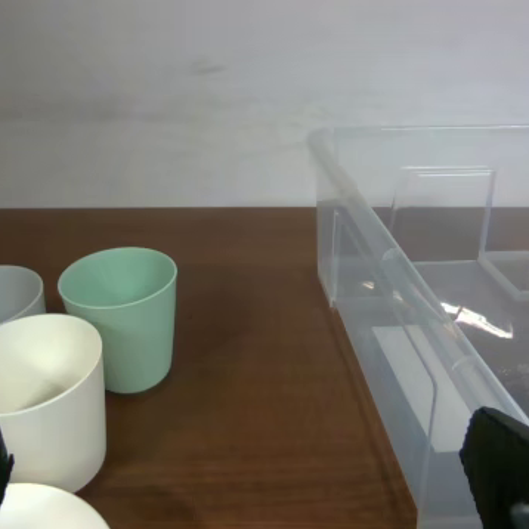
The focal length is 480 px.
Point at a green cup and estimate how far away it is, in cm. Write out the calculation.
Location: (118, 281)
Edges: (117, 248), (117, 392)
Size in pixels = 392 - 248 = 144 px
True size ≈ 10.0 cm
Distance from the camera = focal length · true size / size in pixels = 480 · 10.0 / 144 = 33.3 cm
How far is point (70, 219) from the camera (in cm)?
59.5
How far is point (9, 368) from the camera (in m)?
0.276
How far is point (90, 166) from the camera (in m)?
0.601
